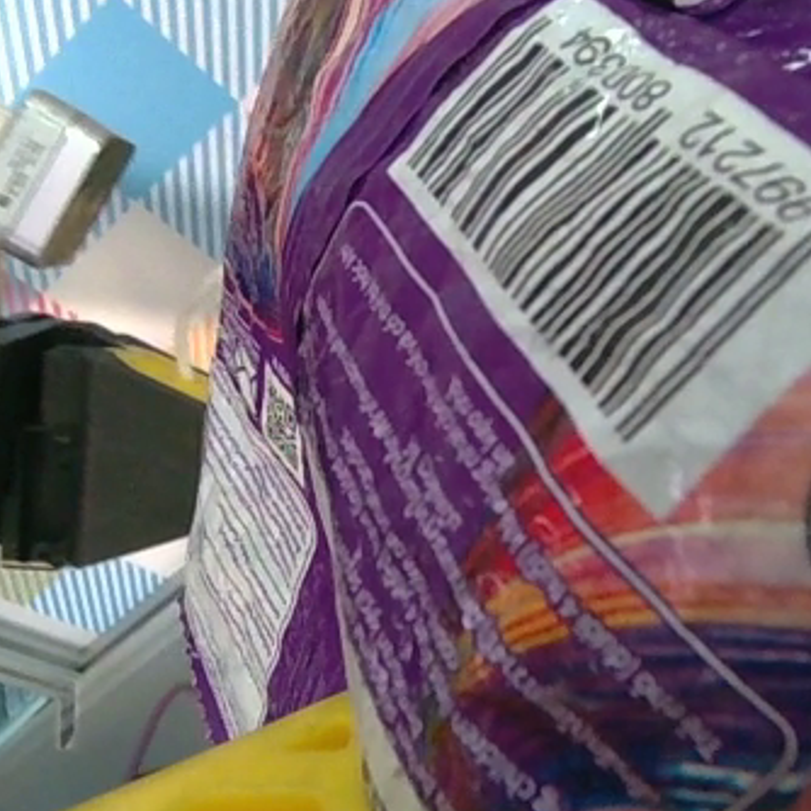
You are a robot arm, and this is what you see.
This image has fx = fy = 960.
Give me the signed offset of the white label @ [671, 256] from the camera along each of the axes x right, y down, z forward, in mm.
12, -7, 50

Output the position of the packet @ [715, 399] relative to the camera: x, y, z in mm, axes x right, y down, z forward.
14, 1, 47

